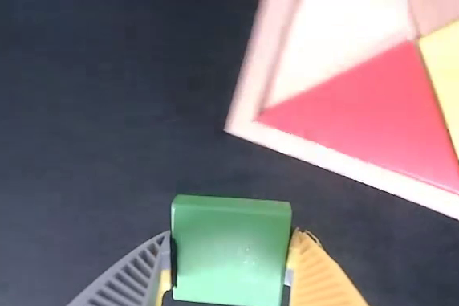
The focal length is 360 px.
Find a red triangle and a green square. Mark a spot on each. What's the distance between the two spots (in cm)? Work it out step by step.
Red triangle: pixel (375, 112), depth ~ 14.8 cm
Green square: pixel (231, 240), depth ~ 11.9 cm
Gap in the image plane ~ 7.7 cm
Depth gap = 14.8 - 11.9 = 2.9 cm
Distance = sqrt(gap in the image plane**2 + depth gap**2) = sqrt(7.7**2 + 2.9**2) = 8.2 cm
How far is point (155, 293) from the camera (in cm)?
10.3
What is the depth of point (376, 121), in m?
0.149
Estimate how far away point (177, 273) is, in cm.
12.7
